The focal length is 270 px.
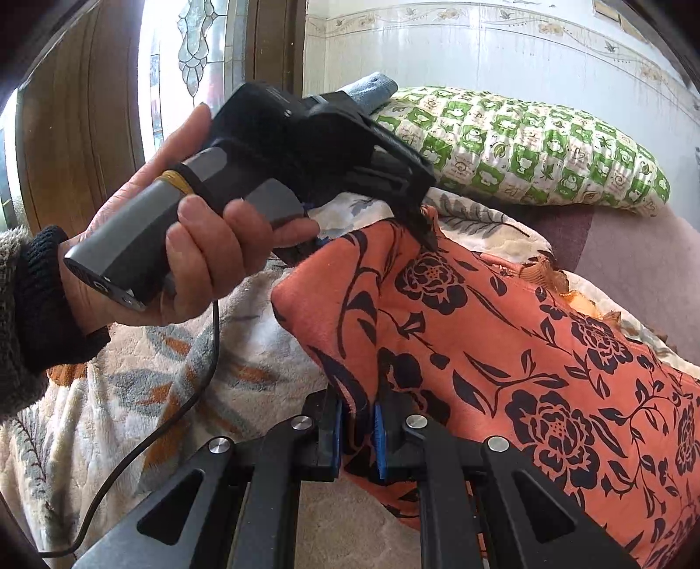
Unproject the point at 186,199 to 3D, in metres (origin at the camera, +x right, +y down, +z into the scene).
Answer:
(-0.070, -0.042, 0.091)

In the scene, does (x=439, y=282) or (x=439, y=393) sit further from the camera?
(x=439, y=282)

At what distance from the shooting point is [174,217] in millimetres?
92

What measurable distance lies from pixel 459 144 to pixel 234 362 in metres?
0.384

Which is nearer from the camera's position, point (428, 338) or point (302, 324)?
point (302, 324)

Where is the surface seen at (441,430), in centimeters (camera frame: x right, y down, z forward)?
(2.7, 4.1, 7.4)

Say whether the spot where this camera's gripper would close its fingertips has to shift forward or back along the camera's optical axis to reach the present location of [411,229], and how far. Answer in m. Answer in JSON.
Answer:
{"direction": "forward", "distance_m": 0.034}

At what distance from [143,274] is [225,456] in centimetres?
8.0

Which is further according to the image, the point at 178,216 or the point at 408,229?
the point at 408,229

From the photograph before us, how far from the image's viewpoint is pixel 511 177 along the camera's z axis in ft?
0.990

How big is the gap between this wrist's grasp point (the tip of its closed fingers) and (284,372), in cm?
5.6

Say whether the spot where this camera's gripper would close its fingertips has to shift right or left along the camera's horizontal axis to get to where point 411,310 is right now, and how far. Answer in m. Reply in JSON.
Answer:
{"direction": "right", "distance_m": 0.030}

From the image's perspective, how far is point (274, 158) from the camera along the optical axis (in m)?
0.120

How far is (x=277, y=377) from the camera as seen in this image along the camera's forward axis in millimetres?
158

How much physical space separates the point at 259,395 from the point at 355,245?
0.103m

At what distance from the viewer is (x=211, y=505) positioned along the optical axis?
43 mm

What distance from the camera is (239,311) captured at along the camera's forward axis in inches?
7.51

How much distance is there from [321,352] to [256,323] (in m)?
0.107

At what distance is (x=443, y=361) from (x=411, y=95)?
16.80 inches

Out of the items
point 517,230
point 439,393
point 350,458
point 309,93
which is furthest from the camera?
point 309,93

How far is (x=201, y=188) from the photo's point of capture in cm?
9.9

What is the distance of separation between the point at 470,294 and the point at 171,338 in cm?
21.7

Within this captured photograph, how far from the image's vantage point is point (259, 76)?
1.940 ft

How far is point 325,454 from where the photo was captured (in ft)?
0.225

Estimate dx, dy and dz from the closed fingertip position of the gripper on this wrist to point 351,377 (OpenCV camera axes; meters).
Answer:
(-0.002, -0.008, -0.035)

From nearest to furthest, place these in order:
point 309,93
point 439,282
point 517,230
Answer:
1. point 439,282
2. point 517,230
3. point 309,93

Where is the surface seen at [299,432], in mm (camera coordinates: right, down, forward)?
(-17, 41, 75)
